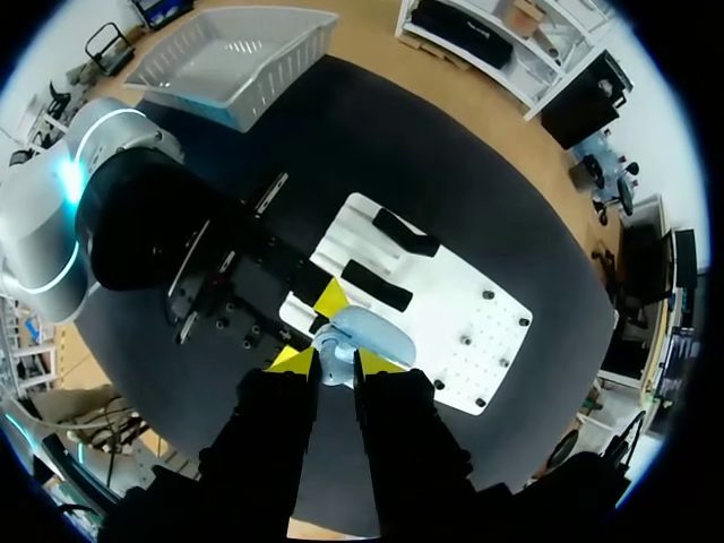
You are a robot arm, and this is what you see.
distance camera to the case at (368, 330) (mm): 111
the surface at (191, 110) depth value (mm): 245
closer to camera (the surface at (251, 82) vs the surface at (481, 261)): surface at (251, 82)
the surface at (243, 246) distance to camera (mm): 129
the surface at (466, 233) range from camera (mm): 265
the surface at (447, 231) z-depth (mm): 264
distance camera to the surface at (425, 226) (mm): 263
